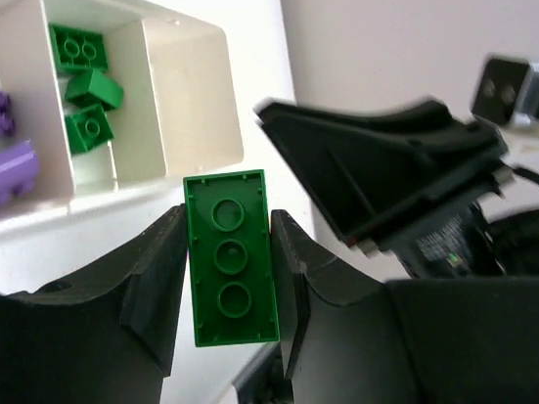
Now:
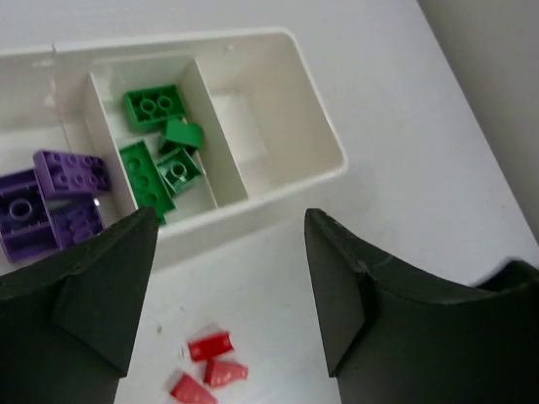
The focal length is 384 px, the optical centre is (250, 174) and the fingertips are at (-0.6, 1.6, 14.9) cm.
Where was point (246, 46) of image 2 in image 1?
[188, 27]
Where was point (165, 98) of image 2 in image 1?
[90, 45]
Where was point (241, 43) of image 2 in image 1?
[186, 23]
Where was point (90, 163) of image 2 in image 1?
[2, 99]
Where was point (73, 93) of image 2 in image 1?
out of view
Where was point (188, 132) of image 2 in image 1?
[110, 90]
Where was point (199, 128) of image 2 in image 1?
[119, 88]
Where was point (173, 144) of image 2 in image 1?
[90, 97]
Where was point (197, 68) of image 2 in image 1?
[141, 30]
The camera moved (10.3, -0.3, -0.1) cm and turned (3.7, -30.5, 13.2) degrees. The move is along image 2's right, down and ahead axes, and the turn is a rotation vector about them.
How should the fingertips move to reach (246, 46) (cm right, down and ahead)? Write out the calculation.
Same point in image 1: (188, 27)
Lens distortion: small
Without the rotation = (188, 27) rotated by (-3.7, 30.5, -13.2) degrees = (366, 44)
Shift in x = 366 - 246 = 120 px
Pixels from centre = 366 - 250 = 116 px
Depth = (focal length × move right - pixels from centre × move ahead) / shift = (384 × 10.3 - 116 × (-0.1)) / 120 = (3955.2 - (-11.6)) / 120 = 3966.8 / 120 = 33.1 cm
Right of the camera = (x - centre x) × depth / focal length = (246 - 250) × 33.1 / 384 = -0.3 cm
Down from the camera = (y - centre y) × depth / focal length = (46 - 174) × 33.1 / 384 = -11.0 cm
Offset = (right, down, depth) - fingertips = (-0.3, -11.0, 33.1) - (-0.6, 1.6, 14.9) = (0.3, -12.6, 18.2) cm
Is that point where the fingertips would close? no
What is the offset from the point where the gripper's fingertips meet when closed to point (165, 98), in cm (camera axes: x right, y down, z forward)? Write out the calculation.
Same point in image 1: (90, 45)
Lens distortion: small
Without the rotation = (90, 45) rotated by (-3.7, 30.5, -13.2) degrees = (283, 95)
Shift in x = 283 - 165 = 118 px
Pixels from centre = 283 - 250 = 33 px
Depth = (focal length × move right - pixels from centre × move ahead) / shift = (384 × 10.3 - 33 × (-0.1)) / 118 = (3955.2 - (-3.3)) / 118 = 3958.5 / 118 = 33.5 cm
Right of the camera = (x - centre x) × depth / focal length = (165 - 250) × 33.5 / 384 = -7.4 cm
Down from the camera = (y - centre y) × depth / focal length = (98 - 174) × 33.5 / 384 = -6.6 cm
Offset = (right, down, depth) - fingertips = (-7.4, -6.6, 33.5) - (-0.6, 1.6, 14.9) = (-6.8, -8.2, 18.6) cm
Is that point where the fingertips would close? no
